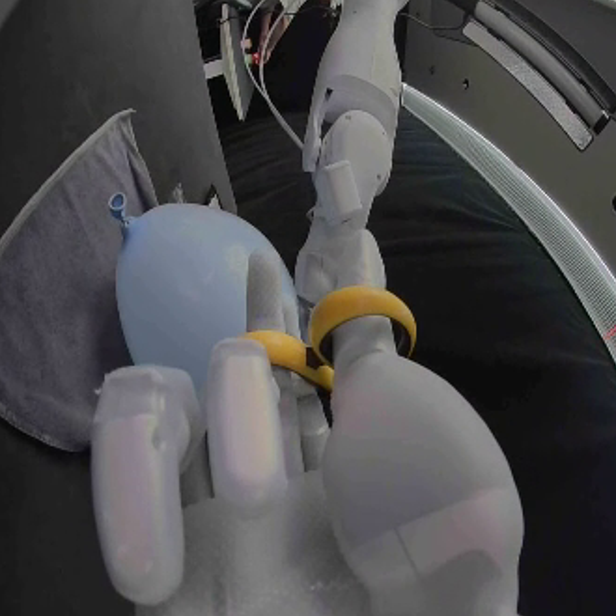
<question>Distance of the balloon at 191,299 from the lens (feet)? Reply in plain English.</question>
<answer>I'd estimate 0.6 feet.</answer>
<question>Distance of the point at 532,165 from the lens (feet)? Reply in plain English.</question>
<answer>I'd estimate 3.5 feet.</answer>
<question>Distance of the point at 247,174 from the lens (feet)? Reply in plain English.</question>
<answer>I'd estimate 5.7 feet.</answer>
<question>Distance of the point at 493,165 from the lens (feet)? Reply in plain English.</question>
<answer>I'd estimate 4.6 feet.</answer>
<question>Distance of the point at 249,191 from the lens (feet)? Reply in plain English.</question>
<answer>I'd estimate 5.2 feet.</answer>
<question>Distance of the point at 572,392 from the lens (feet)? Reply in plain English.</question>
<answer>I'd estimate 2.1 feet.</answer>
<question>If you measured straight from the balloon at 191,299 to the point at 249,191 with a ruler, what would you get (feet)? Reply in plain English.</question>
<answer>Best guess: 5.1 feet.</answer>
